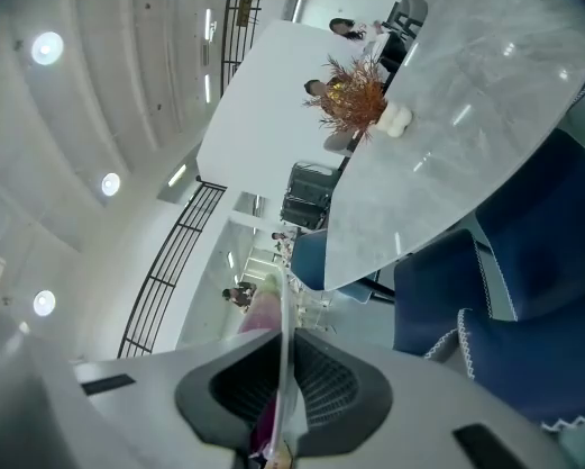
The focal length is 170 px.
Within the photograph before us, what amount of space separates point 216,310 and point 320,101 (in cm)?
679.0

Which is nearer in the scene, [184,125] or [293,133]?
[293,133]

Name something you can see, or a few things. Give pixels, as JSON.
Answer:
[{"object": "plate", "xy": [284, 337]}]

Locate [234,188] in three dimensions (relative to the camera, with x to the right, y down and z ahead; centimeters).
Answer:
(-174.6, -140.0, 490.1)

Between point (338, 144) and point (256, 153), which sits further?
point (256, 153)

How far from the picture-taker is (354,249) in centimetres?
53.7

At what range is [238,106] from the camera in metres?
2.93

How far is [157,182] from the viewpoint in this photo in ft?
14.89

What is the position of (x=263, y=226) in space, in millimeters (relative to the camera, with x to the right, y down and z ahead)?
(-789, -218, 4546)

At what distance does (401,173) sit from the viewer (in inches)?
15.13

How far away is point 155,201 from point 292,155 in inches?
164.07

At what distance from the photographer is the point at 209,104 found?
6510 mm

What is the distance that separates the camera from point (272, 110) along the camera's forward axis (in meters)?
2.92

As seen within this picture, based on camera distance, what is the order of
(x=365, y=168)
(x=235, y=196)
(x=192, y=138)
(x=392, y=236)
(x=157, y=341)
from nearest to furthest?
(x=392, y=236)
(x=365, y=168)
(x=157, y=341)
(x=235, y=196)
(x=192, y=138)

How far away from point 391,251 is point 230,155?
14.751 ft

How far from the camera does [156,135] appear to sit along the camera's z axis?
4.81m

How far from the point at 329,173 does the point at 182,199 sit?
514.2cm

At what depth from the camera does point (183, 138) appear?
5.72 m
